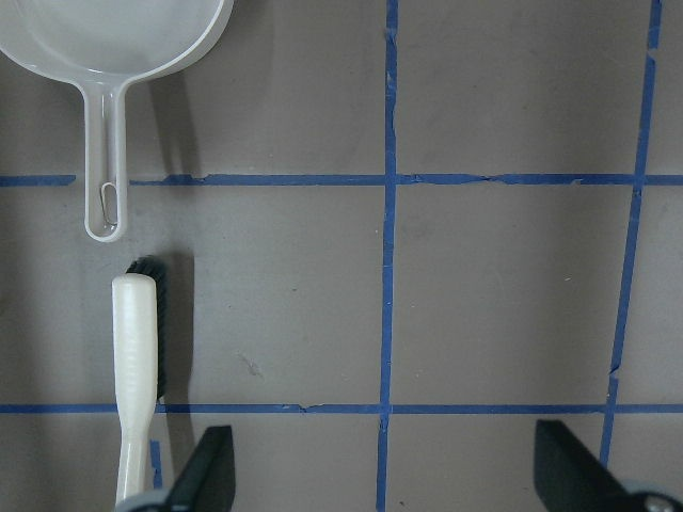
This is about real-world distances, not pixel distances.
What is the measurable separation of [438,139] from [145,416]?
0.374 metres

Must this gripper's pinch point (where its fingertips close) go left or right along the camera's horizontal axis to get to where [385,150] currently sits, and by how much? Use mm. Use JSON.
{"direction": "right", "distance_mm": 28}

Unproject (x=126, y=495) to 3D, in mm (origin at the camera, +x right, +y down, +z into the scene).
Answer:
(-197, 217, 449)

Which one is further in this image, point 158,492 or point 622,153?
point 158,492

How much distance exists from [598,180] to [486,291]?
5.90 inches

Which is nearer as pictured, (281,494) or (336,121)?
(336,121)

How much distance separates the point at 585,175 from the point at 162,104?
1.331 feet

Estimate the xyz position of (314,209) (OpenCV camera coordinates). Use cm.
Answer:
(-2.9, -4.5, 48.2)

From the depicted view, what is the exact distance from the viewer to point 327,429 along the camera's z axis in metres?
0.528

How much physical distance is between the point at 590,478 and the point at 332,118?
40.1 centimetres

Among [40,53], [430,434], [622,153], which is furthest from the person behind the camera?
[430,434]

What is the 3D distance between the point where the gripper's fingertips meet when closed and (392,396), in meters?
0.373

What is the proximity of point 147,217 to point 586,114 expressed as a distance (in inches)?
16.87

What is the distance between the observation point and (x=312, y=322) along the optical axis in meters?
0.505

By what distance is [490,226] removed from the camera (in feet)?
1.592

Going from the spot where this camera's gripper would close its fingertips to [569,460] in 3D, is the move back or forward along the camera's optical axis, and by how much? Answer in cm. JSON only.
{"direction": "back", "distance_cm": 3.7}

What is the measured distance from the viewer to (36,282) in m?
0.496

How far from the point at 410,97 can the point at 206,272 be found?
25.9 centimetres

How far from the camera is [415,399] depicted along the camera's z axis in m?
0.521

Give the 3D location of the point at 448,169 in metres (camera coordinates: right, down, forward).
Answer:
(0.100, -0.083, 0.474)

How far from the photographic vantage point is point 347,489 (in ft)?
1.780

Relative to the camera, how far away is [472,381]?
51.7 cm

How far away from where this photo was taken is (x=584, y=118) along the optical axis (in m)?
0.464

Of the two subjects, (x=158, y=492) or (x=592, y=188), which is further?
(x=158, y=492)

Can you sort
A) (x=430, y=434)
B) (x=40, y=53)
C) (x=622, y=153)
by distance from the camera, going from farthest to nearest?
(x=430, y=434) > (x=622, y=153) > (x=40, y=53)

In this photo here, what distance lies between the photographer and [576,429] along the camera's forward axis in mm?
529

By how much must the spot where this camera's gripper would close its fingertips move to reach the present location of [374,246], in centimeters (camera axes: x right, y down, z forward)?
(1.8, -6.7, 32.9)
